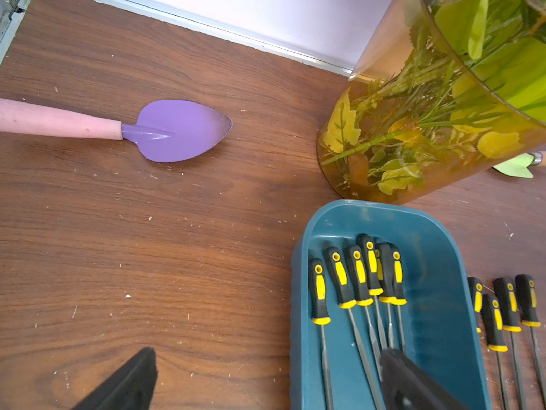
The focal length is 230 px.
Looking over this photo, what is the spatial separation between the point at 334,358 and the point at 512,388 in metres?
0.24

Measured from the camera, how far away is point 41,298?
185mm

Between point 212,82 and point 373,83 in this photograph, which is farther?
point 212,82

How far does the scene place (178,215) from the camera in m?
0.24

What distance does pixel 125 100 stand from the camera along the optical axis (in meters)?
0.27

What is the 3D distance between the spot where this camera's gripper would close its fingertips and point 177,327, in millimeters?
150

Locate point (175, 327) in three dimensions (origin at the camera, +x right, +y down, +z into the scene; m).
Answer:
(-0.090, 0.106, 0.203)

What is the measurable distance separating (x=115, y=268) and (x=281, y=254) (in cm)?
16.3

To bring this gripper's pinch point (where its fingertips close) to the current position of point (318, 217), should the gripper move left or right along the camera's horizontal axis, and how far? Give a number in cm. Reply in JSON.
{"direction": "right", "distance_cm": 4.3}

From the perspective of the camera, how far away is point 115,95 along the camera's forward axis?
0.876ft

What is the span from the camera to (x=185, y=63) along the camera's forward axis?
0.31 metres

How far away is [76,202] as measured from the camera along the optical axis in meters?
0.22

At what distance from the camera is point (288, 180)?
0.29 meters

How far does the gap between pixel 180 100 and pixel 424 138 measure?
0.829ft

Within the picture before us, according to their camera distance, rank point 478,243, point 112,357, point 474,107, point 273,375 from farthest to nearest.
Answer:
point 478,243, point 273,375, point 112,357, point 474,107

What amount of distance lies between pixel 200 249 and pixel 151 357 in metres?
0.15

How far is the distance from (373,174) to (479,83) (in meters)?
0.11

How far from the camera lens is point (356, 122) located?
0.24 metres

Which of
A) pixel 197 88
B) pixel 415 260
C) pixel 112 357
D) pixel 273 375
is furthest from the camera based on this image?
pixel 197 88

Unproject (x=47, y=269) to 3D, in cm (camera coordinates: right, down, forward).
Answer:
(-20.0, 5.3, 19.3)

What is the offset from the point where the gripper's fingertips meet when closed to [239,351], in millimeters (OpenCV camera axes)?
(-29, 74, 119)

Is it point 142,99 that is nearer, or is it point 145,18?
point 142,99

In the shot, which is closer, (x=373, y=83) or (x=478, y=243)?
(x=373, y=83)

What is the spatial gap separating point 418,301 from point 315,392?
0.473 ft

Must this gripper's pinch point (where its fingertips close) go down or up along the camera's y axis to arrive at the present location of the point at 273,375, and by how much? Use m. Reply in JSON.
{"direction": "down", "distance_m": 0.096}

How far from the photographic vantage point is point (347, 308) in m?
0.25

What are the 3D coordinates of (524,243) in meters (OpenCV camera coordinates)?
(0.390, 0.056, 0.368)
